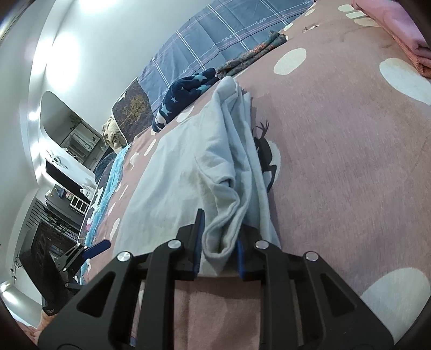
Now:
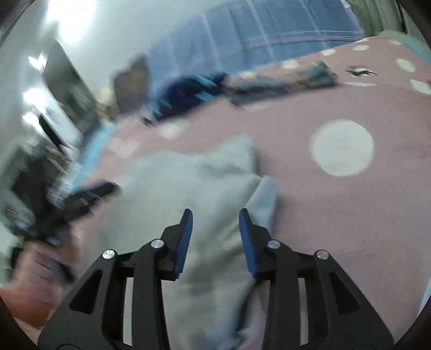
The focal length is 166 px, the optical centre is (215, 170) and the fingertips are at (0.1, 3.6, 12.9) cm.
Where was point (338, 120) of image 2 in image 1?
[292, 50]
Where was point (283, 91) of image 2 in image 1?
[253, 59]
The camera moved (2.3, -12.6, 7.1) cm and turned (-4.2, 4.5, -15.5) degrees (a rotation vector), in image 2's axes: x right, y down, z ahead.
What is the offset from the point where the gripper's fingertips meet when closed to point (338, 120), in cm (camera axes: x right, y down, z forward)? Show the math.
Match in image 1: (292, 50)
Lens distortion: too large to triangulate
Depth by eye ≈ 14.7 cm
Right of the camera ≈ 14.2 cm
Down from the camera ≈ -5.8 cm
Offset = (right, down, depth) − fingertips = (14.2, -5.8, 14.7) − (0.1, 3.6, 12.9) = (14.1, -9.4, 1.8) cm
If I closed now, would that point be between the fingertips? no
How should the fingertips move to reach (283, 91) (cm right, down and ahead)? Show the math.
Match in image 1: (253, 59)
Lens distortion: too large to triangulate
Depth by eye ≈ 24.1 cm
Right of the camera ≈ 11.4 cm
Down from the camera ≈ -13.5 cm
Offset = (right, down, depth) − fingertips = (11.4, -13.5, 24.1) − (0.1, 3.6, 12.9) = (11.3, -17.1, 11.2) cm
If I closed now, would that point be between the fingertips? no
